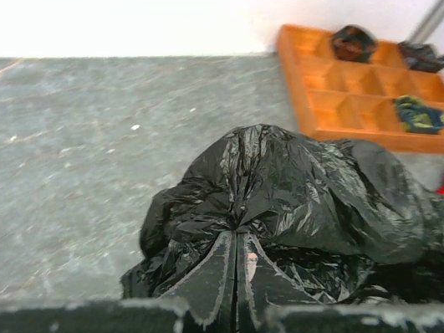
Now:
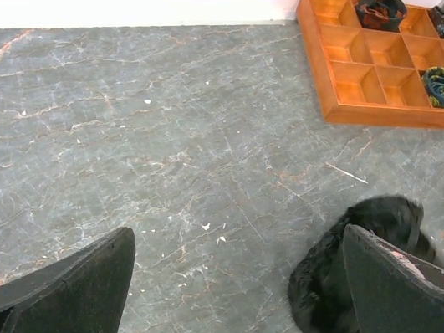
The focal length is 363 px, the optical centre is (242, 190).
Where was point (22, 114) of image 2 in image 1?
[12, 138]
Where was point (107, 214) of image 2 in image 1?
[95, 235]
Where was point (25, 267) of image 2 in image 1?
[12, 288]
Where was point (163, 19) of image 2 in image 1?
[150, 50]
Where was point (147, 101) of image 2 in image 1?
[135, 127]
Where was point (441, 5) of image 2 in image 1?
[408, 40]
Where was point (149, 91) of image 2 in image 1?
[136, 117]
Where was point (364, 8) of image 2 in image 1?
[339, 42]
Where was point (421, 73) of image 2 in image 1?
[393, 101]
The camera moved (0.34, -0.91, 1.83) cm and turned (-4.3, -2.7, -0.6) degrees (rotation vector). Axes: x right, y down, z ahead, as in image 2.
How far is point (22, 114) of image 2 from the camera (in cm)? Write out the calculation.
Same point in image 1: (12, 138)
Lens distortion: small
Corrected for the turn = (12, 138) rotated by (4.3, 2.7, 0.6) degrees = (33, 109)
Shift in x = 33 − 22 = 11 px
Pixels from centre = 33 − 242 = -209 px
Depth = (focal length × move right − pixels from centre × move ahead) ÷ shift = (363 × 0.34 − (-209) × 1.83) ÷ 11 = (123.42 − (-382.47)) ÷ 11 = 505.89 ÷ 11 = 46.0 cm
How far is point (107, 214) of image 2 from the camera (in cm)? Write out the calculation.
Same point in image 1: (95, 235)
Lens distortion: small
Corrected for the turn = (95, 235) rotated by (4.3, 2.7, 0.6) degrees = (115, 206)
Shift in x = 115 − 107 = 8 px, too small to triangulate
Depth ≈ 42.7 cm
